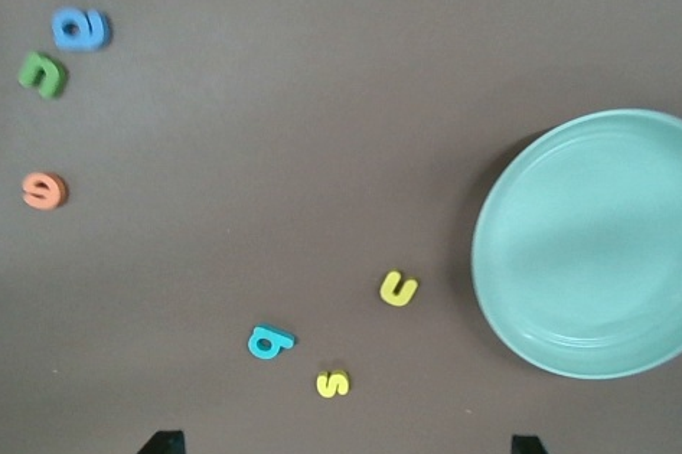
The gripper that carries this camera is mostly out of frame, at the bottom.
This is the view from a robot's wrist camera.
How far does the round pale mint-green plate @ column 612, row 241 sit from the gripper fingertips? Reply in plain English. Looks like 31.3 centimeters.
